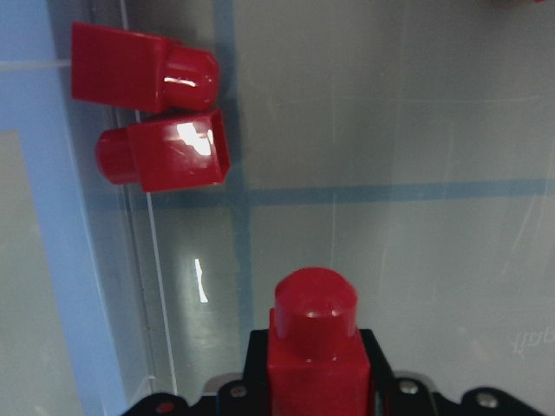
the spot at <9, 317> or the spot at <510, 245> nearer to camera
The spot at <9, 317>
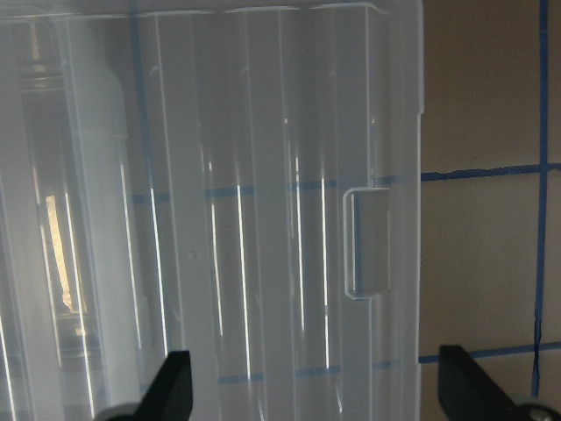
the spot at <485, 404> or the spot at <465, 214> nearer to camera
The spot at <485, 404>
